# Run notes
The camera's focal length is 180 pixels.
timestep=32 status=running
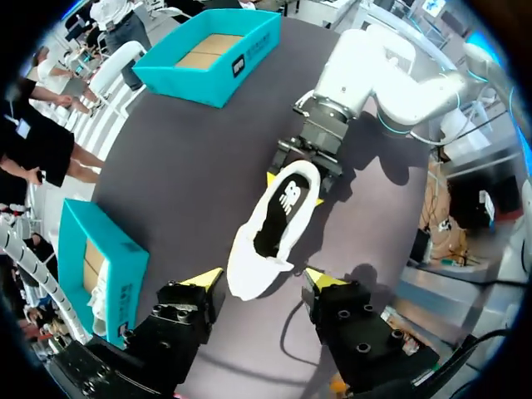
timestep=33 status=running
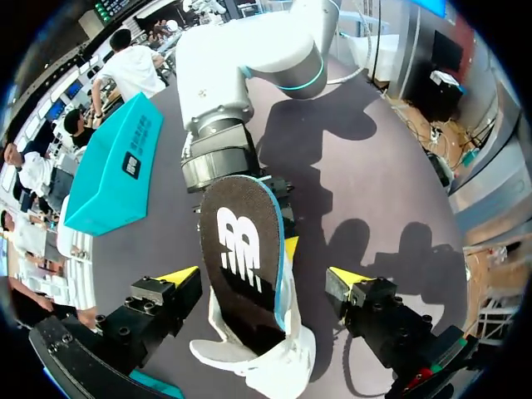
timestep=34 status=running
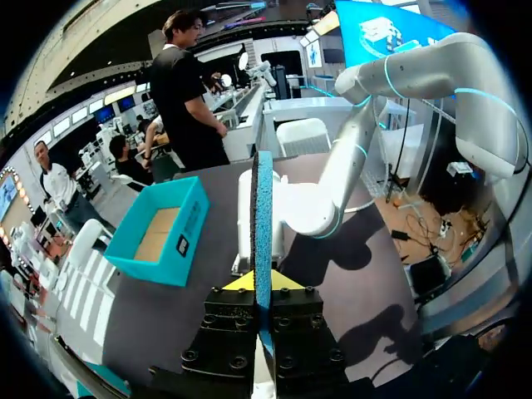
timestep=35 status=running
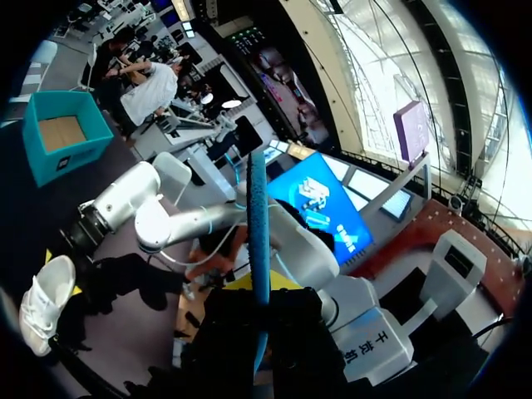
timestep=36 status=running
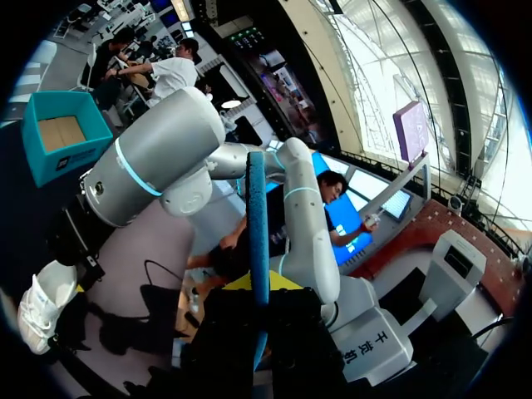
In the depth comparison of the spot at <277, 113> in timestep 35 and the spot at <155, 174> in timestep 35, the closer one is the spot at <155, 174> in timestep 35.
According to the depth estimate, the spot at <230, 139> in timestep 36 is 3.340 m from the camera.
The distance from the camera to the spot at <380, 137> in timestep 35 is 3.985 m.
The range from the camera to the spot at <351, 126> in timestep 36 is 4.939 m.
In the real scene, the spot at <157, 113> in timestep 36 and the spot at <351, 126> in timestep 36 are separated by 6.170 m, point to point.
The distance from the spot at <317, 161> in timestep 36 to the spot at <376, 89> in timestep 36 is 3.796 m.
